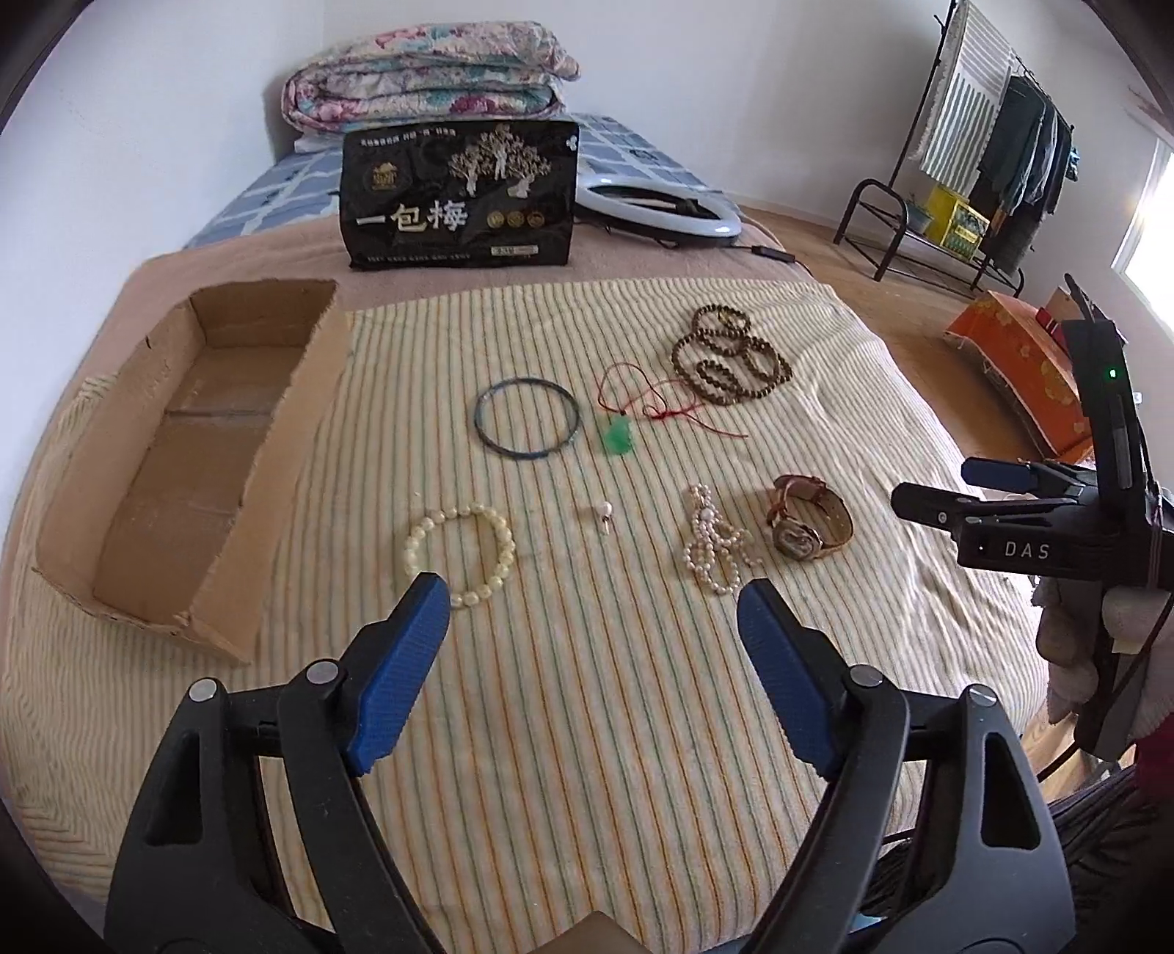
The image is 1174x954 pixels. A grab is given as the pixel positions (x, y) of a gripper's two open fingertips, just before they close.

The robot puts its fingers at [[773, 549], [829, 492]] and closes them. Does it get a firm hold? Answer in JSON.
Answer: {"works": true}

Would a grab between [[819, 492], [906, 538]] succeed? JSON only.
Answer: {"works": false, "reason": "finger_hits_object"}

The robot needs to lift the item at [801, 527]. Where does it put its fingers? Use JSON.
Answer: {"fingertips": [[762, 473], [847, 563]]}

